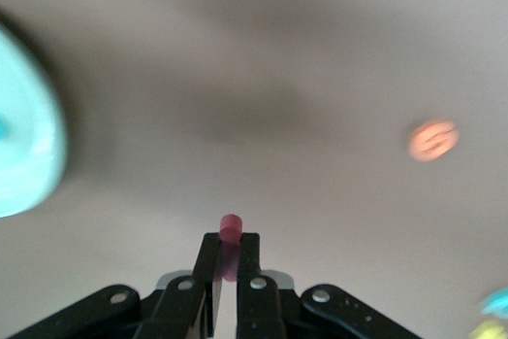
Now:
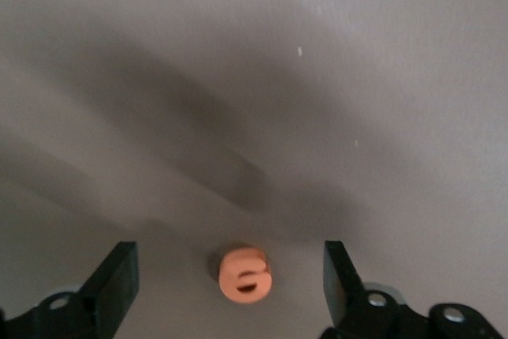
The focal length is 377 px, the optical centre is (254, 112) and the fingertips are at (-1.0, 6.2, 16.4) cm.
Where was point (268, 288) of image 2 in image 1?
[454, 143]
